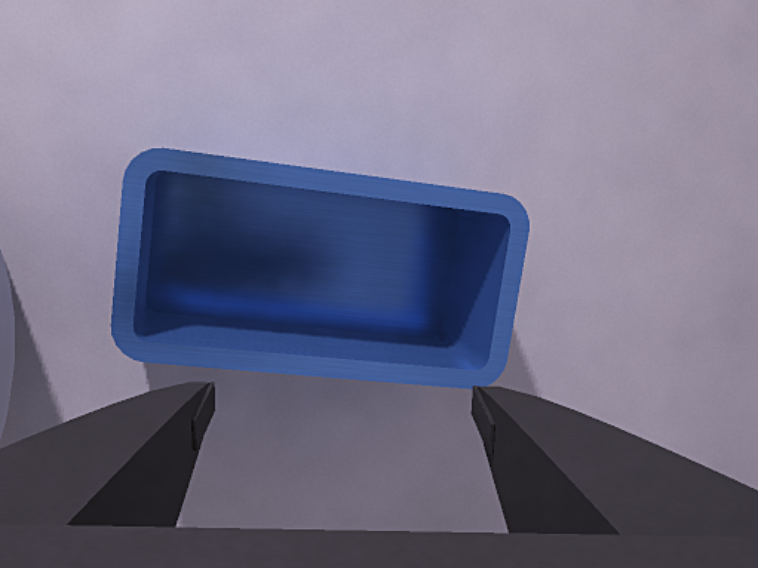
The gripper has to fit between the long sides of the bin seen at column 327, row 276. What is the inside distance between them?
4.8 cm.
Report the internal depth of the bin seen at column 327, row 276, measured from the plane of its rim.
4.6 cm.
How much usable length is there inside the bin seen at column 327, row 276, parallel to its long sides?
10.7 cm.
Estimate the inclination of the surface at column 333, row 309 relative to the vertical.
90 deg.
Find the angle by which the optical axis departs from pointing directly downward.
16 deg.
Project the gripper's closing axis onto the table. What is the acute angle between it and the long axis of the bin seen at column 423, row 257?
7 deg.
